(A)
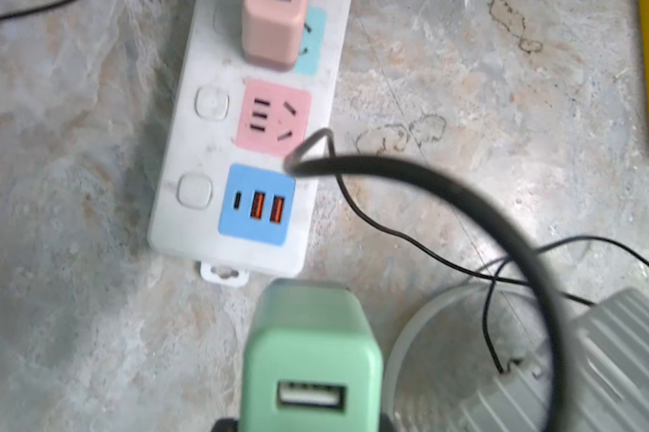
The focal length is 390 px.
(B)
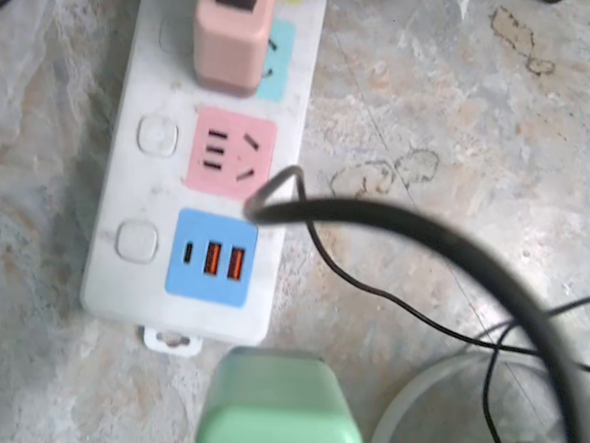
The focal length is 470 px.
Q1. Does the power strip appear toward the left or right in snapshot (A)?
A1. left

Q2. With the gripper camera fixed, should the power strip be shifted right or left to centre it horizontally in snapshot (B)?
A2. right

